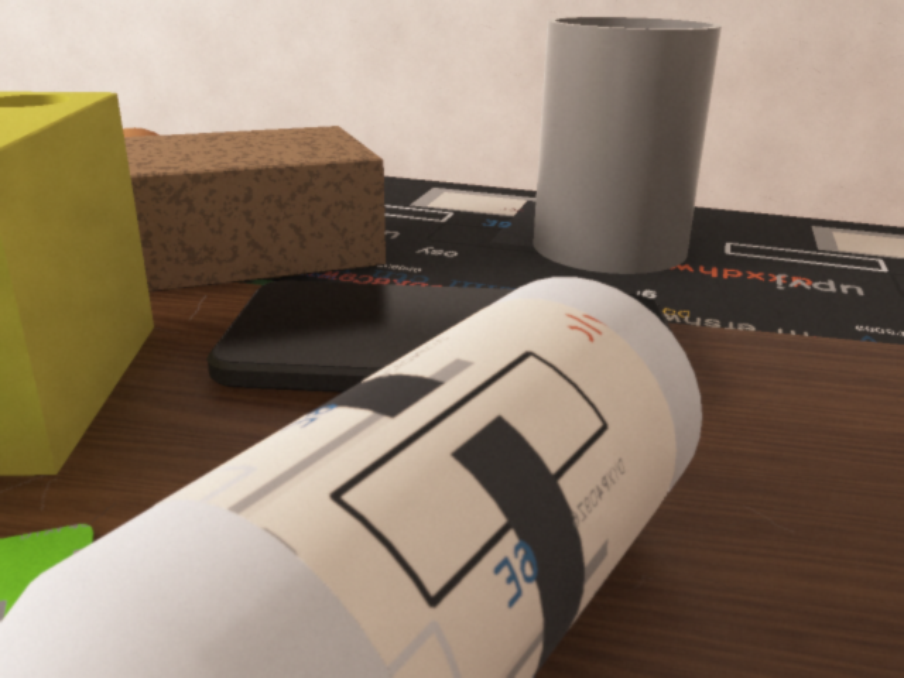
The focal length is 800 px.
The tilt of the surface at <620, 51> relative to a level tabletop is 90 degrees.
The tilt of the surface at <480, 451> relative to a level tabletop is 27 degrees.
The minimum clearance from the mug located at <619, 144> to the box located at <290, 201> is 0.070 meters.
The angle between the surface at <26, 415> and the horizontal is 90 degrees.
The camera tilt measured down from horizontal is 25 degrees.
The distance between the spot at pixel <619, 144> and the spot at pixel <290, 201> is 0.127 meters.
